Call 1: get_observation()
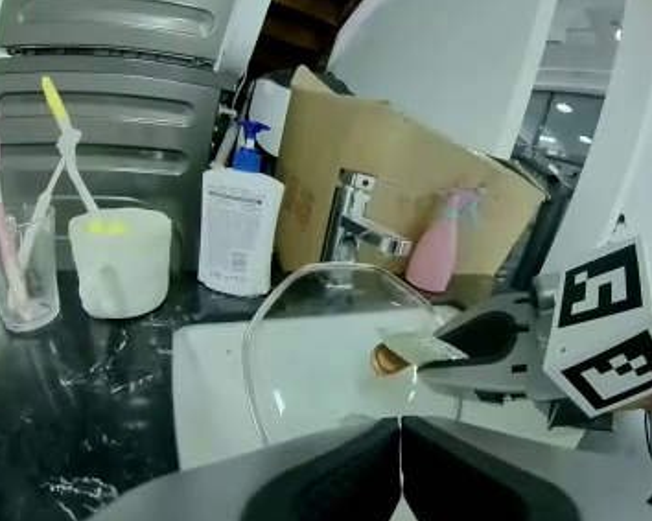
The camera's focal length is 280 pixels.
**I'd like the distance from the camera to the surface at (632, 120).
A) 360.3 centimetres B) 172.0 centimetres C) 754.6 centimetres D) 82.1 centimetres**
D) 82.1 centimetres

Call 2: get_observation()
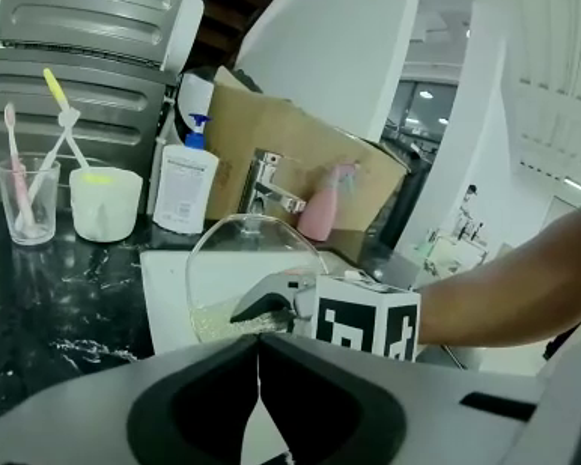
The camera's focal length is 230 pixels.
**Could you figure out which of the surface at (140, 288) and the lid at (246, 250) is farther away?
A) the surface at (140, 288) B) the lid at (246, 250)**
B) the lid at (246, 250)

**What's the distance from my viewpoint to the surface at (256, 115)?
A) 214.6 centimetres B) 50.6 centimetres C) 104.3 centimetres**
B) 50.6 centimetres

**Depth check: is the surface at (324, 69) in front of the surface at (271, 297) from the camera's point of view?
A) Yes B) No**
B) No

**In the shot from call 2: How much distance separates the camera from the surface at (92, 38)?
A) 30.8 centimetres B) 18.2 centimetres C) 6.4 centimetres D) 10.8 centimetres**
A) 30.8 centimetres

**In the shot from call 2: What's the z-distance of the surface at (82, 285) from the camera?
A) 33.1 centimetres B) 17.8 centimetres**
B) 17.8 centimetres

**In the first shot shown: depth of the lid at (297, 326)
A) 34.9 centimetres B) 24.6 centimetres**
A) 34.9 centimetres

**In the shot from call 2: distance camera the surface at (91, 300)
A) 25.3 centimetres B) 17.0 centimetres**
B) 17.0 centimetres

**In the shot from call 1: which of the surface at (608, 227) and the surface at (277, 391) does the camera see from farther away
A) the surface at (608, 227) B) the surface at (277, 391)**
A) the surface at (608, 227)

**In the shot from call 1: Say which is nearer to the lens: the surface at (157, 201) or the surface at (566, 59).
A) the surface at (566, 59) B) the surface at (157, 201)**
B) the surface at (157, 201)

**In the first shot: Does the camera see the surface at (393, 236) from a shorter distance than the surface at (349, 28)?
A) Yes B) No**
A) Yes

